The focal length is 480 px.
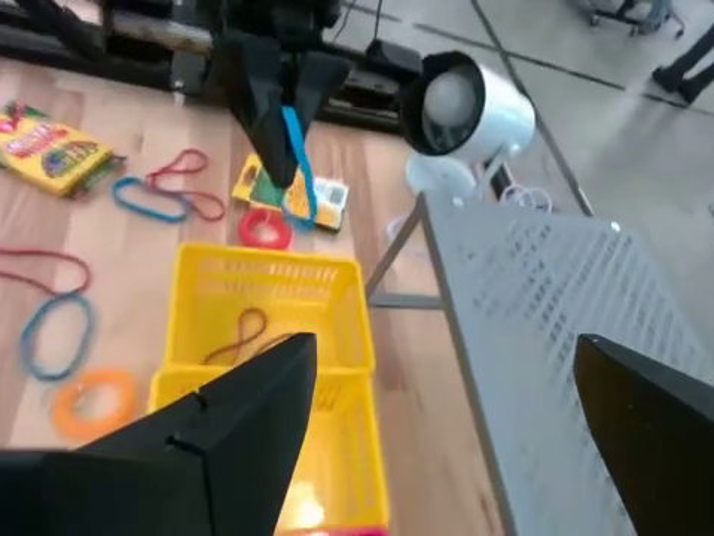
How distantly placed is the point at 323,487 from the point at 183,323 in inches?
6.59

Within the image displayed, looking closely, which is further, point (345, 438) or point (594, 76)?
point (594, 76)

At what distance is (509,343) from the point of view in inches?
12.30

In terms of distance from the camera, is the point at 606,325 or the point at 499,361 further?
the point at 606,325

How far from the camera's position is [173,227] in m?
0.476

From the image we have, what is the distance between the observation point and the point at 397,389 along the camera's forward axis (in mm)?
444

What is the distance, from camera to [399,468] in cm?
40.0

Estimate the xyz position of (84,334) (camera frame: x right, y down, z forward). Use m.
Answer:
(-0.208, 0.051, 0.391)

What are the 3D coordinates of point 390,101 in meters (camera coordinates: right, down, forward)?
(0.050, -0.239, 0.699)

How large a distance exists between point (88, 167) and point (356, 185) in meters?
0.277

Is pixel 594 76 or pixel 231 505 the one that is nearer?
pixel 231 505

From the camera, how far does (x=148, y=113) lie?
55.5cm

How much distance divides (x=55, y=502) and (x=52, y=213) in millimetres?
477

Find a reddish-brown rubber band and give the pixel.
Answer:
(240, 341)

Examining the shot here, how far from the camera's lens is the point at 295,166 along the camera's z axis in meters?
0.283

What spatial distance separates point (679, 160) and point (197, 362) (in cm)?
359.5

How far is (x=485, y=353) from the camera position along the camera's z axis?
0.301 metres

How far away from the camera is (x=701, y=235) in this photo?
100.43 inches
